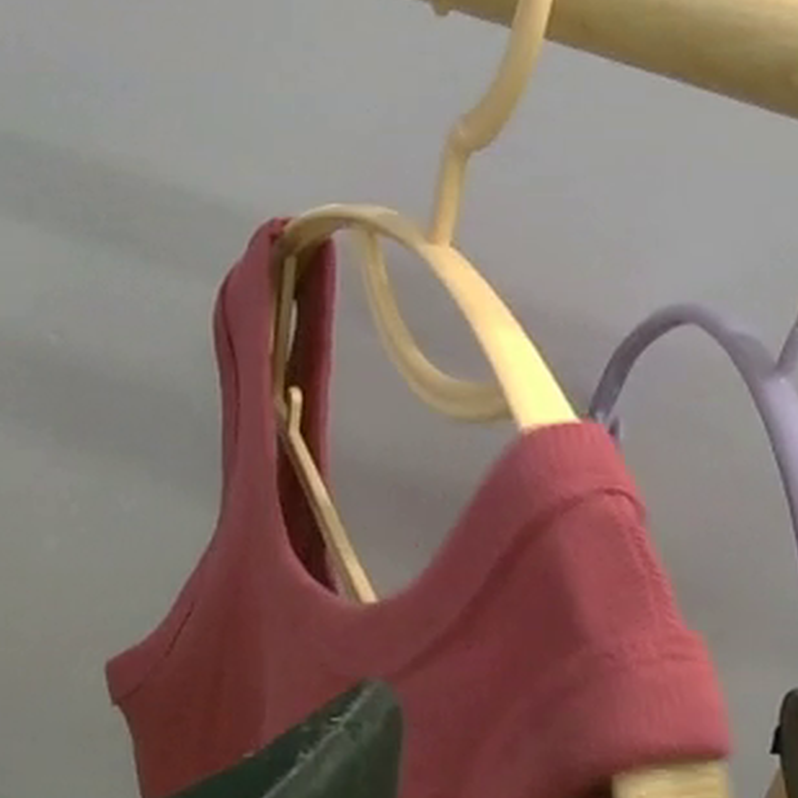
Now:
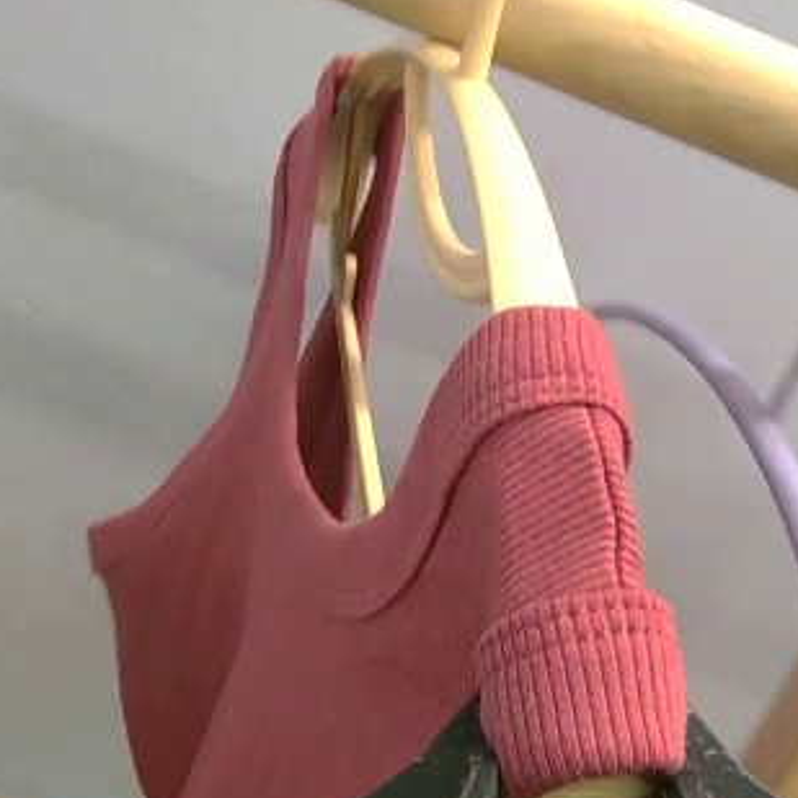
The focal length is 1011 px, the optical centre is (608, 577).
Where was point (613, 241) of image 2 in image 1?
[631, 227]
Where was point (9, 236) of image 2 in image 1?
[36, 270]
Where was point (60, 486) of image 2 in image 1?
[101, 518]
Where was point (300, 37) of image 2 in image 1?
[302, 44]
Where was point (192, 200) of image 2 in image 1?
[208, 219]
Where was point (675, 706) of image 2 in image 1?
moved
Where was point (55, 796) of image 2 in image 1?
out of view
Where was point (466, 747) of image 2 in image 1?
on the gripper
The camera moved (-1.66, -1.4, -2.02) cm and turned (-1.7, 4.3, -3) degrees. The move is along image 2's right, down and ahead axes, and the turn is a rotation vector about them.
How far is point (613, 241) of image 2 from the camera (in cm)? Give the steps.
Match in image 1: (631, 227)
Lens distortion: small
Without the rotation = (631, 227) rotated by (1.7, -4.3, 3) degrees = (574, 193)
Disparity in y = 193 − 241 = -48 px
Pixels from centre = 193 − 577 = -384 px
Depth = (focal length × move down − pixels from centre × move ahead) / disparity = (1011 × (-1.4) − (-384) × (-2.02)) / (-48) = (-1415.4 − 775.68) / (-48) = -2191.08 / (-48) = 45.6 cm
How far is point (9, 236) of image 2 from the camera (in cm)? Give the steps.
Match in image 1: (36, 270)
Lens distortion: too large to triangulate
Estimated depth ≈ 47.1 cm
